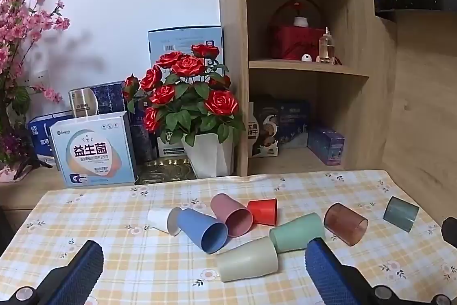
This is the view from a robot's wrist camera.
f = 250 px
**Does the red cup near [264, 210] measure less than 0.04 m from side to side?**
Nope

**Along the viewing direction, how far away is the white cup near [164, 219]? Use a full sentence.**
The camera's distance to the white cup near [164, 219] comes out to 0.537 m.

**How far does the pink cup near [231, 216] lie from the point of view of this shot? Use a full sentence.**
Along the camera's viewing axis, the pink cup near [231, 216] is 0.578 m out.

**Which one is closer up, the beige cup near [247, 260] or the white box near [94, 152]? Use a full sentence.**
From the camera's viewpoint, the closer of the beige cup near [247, 260] and the white box near [94, 152] is the beige cup.

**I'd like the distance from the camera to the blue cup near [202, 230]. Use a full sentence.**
The photo places the blue cup near [202, 230] at a depth of 0.485 m.

